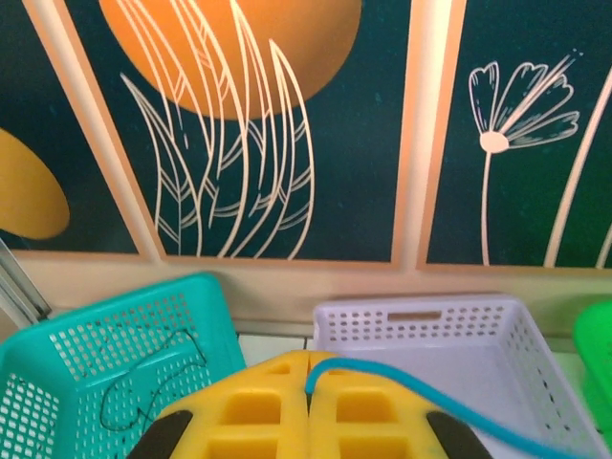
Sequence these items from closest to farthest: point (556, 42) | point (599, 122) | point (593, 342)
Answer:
point (556, 42)
point (599, 122)
point (593, 342)

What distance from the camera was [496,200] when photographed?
407mm

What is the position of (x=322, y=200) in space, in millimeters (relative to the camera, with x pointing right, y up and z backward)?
(21, 36, -436)

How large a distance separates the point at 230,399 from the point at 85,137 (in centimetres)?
44.8

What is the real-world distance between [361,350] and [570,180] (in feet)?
1.028

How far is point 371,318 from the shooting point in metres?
0.479

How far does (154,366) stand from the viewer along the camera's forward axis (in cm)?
51.4

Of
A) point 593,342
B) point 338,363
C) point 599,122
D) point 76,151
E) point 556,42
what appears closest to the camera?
point 338,363

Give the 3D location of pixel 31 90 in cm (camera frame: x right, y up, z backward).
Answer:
(-29.1, 15.0, -39.8)

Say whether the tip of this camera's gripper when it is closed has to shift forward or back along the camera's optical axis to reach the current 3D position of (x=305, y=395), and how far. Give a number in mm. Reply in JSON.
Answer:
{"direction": "back", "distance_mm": 24}

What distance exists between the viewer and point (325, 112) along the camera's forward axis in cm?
37.2

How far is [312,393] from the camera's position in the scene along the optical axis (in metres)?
0.070

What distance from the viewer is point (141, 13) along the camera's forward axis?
337 mm

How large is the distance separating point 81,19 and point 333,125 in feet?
0.833

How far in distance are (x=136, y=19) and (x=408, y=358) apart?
1.592ft

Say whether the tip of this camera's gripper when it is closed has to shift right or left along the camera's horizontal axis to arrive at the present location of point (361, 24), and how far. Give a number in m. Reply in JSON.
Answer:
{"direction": "right", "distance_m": 0.048}

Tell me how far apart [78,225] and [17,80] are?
19.3 centimetres

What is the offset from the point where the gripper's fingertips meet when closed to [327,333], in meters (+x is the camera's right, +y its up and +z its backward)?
(0.029, -0.099, -0.401)

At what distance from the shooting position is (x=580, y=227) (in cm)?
41.3

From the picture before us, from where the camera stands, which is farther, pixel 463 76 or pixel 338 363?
pixel 463 76

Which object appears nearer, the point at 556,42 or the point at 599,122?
the point at 556,42

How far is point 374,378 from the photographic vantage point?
2.99 inches

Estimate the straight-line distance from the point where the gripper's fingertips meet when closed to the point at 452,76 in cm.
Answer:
32.5

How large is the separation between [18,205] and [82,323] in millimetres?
190

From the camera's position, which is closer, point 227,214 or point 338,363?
point 338,363

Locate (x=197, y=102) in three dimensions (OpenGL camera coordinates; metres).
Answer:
(-0.108, 0.131, -0.383)

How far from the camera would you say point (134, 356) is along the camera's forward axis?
0.511 m
